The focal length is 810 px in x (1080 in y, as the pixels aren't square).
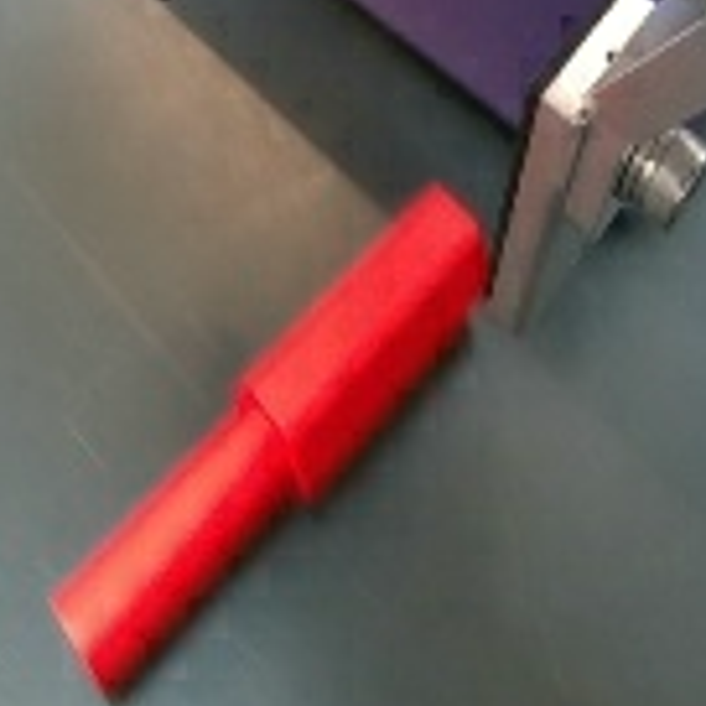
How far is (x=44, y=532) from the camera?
0.159 metres

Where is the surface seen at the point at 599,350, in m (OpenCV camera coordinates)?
(0.055, -0.001, 0.185)

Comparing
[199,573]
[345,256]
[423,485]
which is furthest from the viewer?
[345,256]

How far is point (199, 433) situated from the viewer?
0.170 meters

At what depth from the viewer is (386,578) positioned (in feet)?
0.526

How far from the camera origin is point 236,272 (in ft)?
0.616

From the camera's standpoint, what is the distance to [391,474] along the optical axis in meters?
0.169

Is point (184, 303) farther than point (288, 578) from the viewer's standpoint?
Yes

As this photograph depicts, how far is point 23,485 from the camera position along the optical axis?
16.3 cm

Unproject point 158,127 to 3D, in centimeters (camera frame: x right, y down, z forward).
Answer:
(-5.1, -4.4, 20.5)

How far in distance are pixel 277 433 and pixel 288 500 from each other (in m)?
0.018

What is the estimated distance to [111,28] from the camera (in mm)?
219

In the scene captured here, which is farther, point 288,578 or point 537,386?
point 537,386

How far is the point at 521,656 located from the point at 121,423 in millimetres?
87

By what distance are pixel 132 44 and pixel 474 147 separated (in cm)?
9.6

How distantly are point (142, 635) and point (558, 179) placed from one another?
0.089 meters

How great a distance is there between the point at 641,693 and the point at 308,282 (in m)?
0.092

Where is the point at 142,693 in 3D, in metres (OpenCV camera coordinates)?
(-0.038, 0.046, 0.149)

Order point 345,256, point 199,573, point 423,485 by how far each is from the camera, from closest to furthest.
point 199,573
point 423,485
point 345,256

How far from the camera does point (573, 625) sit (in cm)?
15.9

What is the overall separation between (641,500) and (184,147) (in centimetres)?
12.3

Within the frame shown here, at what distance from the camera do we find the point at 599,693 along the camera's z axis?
0.154m

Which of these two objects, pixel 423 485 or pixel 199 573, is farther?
pixel 423 485
